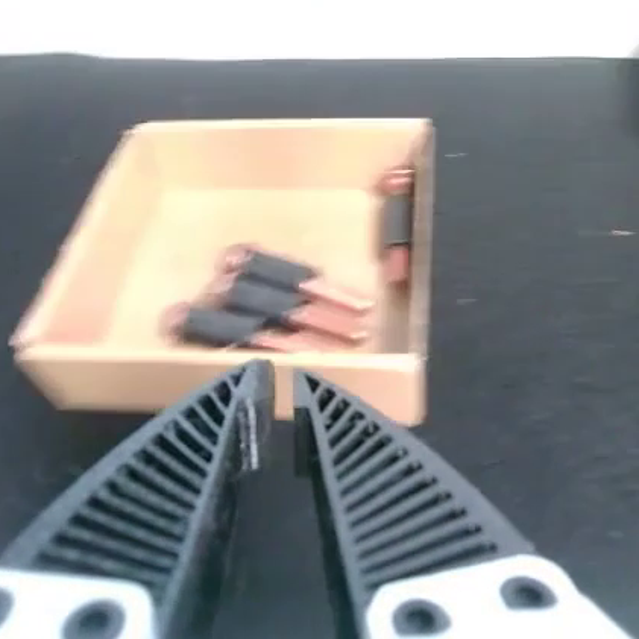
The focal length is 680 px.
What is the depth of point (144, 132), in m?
0.372
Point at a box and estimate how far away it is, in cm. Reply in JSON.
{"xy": [184, 190], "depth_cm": 39.1}
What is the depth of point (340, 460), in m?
0.106
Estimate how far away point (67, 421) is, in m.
0.290
